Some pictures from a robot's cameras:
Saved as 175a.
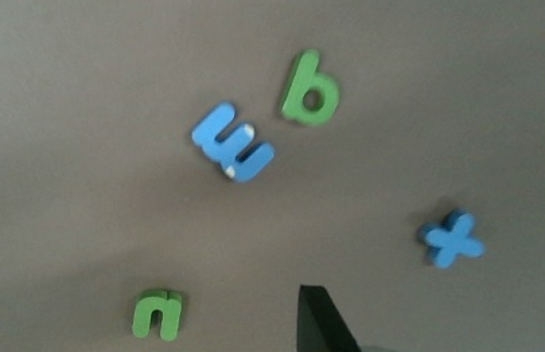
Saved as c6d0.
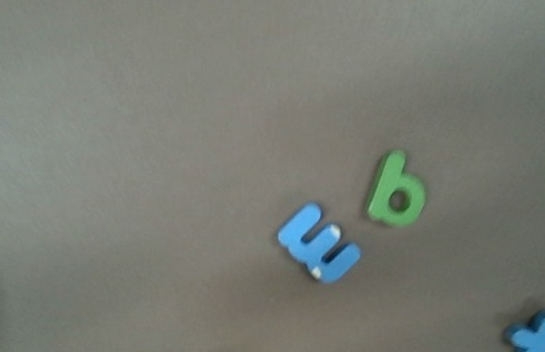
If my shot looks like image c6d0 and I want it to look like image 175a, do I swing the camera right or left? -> Right
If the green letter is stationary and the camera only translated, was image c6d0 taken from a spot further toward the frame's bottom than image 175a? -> No
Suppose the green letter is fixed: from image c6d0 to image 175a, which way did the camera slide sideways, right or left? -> Right
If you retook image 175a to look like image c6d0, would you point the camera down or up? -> Up
